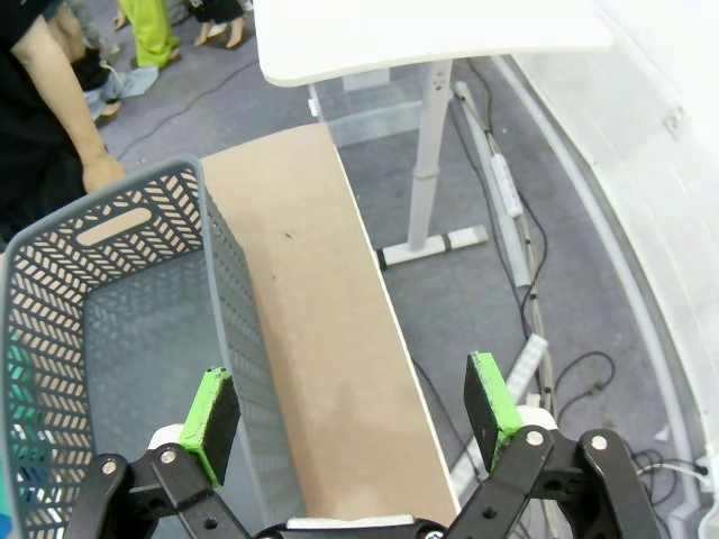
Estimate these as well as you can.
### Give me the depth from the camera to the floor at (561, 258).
Its depth is about 1.32 meters.

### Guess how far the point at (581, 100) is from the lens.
I'd say 1.28 meters.

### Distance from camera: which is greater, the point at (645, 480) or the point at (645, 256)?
I'd go with the point at (645, 256).

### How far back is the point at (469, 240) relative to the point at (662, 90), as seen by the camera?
0.48 meters, approximately.

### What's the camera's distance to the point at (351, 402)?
Depth: 0.33 meters.

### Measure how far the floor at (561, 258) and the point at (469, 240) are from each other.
Estimated: 0.34 meters.

